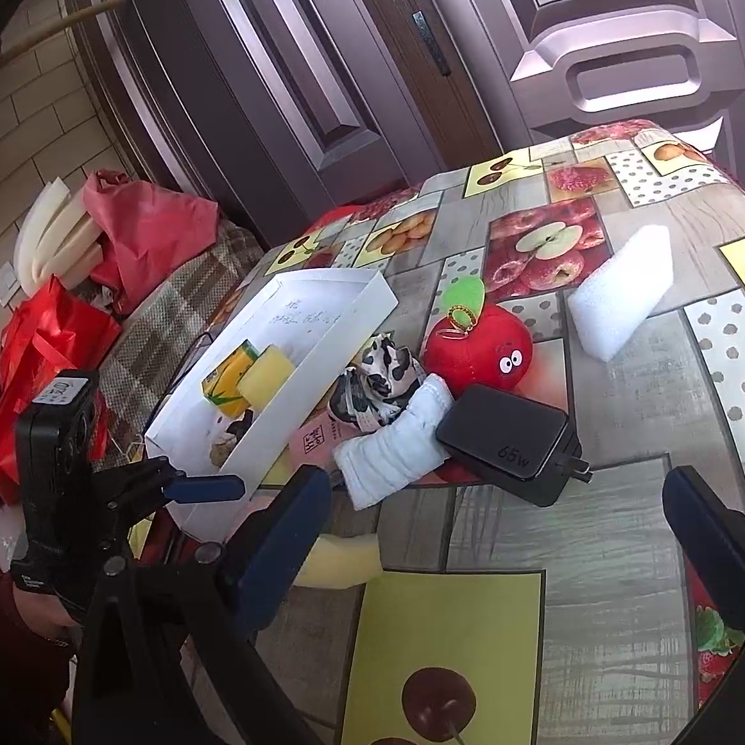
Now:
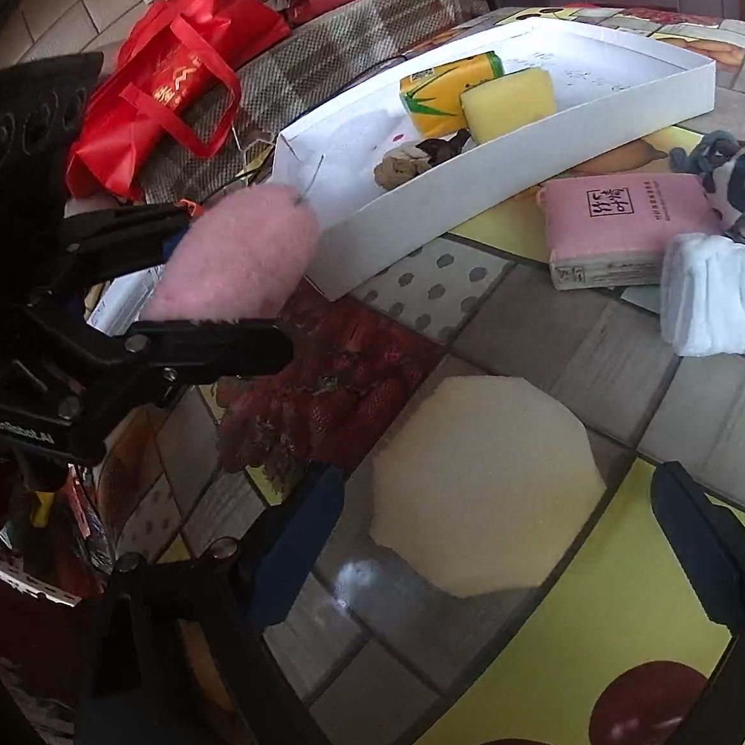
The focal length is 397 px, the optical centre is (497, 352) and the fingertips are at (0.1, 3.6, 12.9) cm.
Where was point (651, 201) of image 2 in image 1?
[333, 428]
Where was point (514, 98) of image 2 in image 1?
[265, 375]
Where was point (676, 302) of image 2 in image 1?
[347, 484]
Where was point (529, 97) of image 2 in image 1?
[274, 369]
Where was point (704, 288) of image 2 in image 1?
[350, 472]
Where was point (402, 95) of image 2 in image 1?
[206, 396]
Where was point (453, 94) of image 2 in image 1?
[234, 384]
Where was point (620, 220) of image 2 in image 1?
[318, 449]
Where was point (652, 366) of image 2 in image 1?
[368, 518]
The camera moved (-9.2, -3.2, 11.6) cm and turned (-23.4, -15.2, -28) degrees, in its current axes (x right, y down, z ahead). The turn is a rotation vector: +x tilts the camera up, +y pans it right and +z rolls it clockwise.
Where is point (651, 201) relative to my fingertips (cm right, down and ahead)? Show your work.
Match in image 1: (333, 428)
Lens distortion: too large to triangulate
Depth by eye ≈ 14.3 cm
Right of the camera ≈ 6.2 cm
Down from the camera ≈ -6.1 cm
From the fingertips = (right, down, depth) - fingertips = (6.2, -6.1, 14.3) - (0.1, 3.6, 12.9) = (6.1, -9.7, 1.4) cm
If I closed now, would that point be between the fingertips? no
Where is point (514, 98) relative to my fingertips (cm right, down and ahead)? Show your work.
Match in image 1: (265, 375)
Lens distortion: too large to triangulate
Depth by eye ≈ 21.1 cm
Right of the camera ≈ 1.1 cm
Down from the camera ≈ -15.9 cm
From the fingertips = (right, down, depth) - fingertips = (1.1, -15.9, 21.1) - (0.1, 3.6, 12.9) = (1.0, -19.5, 8.2) cm
If I closed now, would that point be between the fingertips? no
